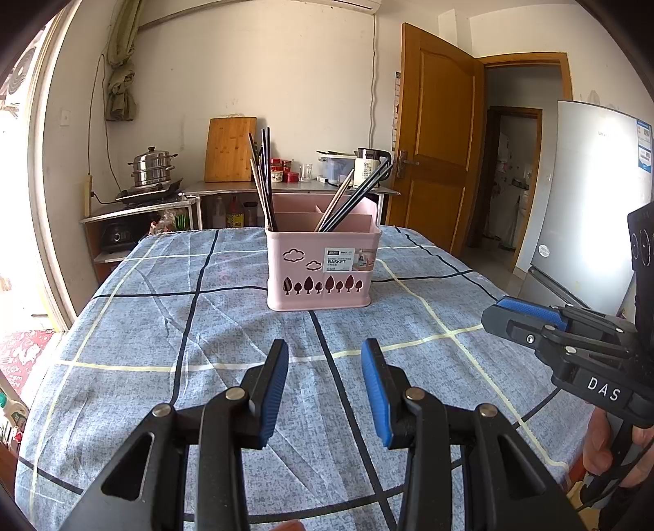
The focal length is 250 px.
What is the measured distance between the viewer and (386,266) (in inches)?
18.32

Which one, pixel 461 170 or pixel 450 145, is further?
pixel 461 170

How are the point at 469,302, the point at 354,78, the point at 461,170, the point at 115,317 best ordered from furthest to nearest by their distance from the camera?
1. the point at 461,170
2. the point at 354,78
3. the point at 469,302
4. the point at 115,317

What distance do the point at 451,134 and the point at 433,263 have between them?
1.44 m

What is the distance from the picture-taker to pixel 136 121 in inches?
41.68

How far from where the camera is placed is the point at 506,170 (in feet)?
8.75

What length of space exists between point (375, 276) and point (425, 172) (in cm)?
136.1

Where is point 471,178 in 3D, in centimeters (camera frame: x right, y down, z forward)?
(113.4, -78.3, 156.5)

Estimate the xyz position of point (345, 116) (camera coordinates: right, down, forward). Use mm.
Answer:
(154, -1141, 1468)

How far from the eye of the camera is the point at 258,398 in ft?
0.25

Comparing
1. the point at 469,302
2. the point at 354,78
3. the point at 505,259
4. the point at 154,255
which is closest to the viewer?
the point at 469,302

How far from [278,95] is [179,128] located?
2.232ft

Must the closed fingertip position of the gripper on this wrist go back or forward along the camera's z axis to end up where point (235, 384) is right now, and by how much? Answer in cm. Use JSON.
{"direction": "forward", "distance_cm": 8.6}

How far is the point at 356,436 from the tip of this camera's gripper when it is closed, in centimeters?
11.0

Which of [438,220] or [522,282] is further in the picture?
[522,282]

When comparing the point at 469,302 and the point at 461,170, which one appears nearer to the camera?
the point at 469,302

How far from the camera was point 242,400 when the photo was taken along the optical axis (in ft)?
0.24

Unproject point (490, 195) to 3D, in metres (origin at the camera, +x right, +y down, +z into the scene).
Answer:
(2.264, -1.166, 2.713)

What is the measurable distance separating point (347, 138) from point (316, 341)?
5.459 ft

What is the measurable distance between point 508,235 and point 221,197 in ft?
13.11

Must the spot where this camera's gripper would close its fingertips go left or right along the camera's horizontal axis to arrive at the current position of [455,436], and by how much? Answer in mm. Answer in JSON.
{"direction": "right", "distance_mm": 42}

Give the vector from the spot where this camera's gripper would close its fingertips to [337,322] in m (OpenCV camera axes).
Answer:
(0.018, 0.017, 0.184)

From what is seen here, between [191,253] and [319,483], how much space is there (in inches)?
18.80

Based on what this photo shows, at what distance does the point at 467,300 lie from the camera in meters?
0.38

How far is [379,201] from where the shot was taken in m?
1.36

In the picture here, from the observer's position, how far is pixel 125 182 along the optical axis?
1219 mm

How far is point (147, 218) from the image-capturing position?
3.681 feet
